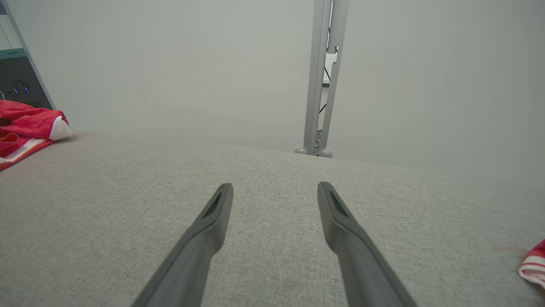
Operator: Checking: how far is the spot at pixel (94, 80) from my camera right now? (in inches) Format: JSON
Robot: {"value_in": 27.7}
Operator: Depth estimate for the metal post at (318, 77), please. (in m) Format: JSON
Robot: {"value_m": 0.529}
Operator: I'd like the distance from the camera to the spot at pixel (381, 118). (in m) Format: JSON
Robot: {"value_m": 0.533}
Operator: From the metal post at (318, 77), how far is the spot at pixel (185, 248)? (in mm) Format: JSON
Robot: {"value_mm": 533}
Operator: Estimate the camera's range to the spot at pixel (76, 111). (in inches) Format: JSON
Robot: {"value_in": 31.4}
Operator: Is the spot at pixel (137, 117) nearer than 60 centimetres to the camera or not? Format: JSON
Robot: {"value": false}
